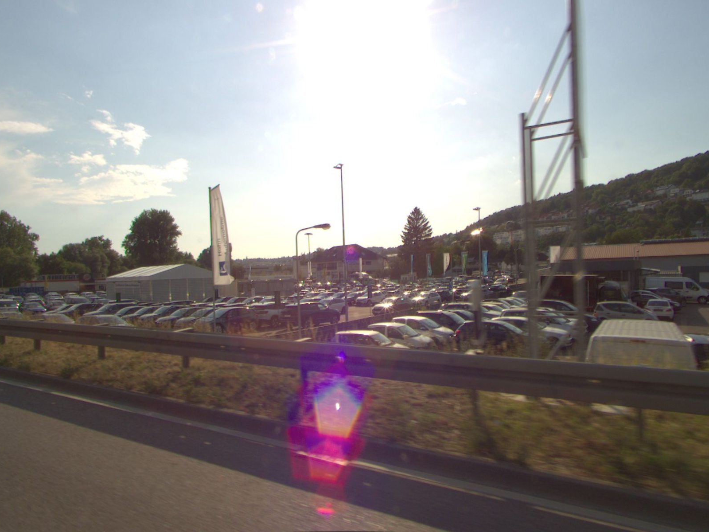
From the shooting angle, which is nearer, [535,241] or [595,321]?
[535,241]

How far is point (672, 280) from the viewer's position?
43.2 metres

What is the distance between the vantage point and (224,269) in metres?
18.6

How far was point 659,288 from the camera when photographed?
43709 millimetres

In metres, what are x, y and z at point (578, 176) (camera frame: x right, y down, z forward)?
(2.32, -0.89, 4.61)

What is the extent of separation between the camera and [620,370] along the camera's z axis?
940 cm

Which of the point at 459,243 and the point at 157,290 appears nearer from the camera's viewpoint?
the point at 459,243

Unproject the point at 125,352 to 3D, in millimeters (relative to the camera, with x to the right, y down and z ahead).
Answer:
(-3955, 1435, 7356)

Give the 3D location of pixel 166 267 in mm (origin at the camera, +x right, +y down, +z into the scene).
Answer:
(-24917, 235, 57001)

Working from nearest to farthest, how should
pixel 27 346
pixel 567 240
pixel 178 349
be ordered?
pixel 567 240
pixel 178 349
pixel 27 346

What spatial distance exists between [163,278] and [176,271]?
6.24ft

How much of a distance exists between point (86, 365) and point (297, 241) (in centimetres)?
1185

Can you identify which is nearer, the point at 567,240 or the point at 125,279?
the point at 567,240

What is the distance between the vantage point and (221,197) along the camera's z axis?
17.9m

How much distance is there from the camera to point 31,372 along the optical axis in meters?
6.39

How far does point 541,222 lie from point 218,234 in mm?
15780

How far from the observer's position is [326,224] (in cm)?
1774

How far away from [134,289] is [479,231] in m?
43.0

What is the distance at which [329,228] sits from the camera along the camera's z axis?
58.7ft

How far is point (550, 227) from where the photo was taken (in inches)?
206

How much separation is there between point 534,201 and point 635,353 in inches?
236

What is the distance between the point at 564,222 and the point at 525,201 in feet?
1.47

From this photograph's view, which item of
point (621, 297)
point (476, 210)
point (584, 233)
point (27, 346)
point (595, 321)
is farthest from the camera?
point (476, 210)
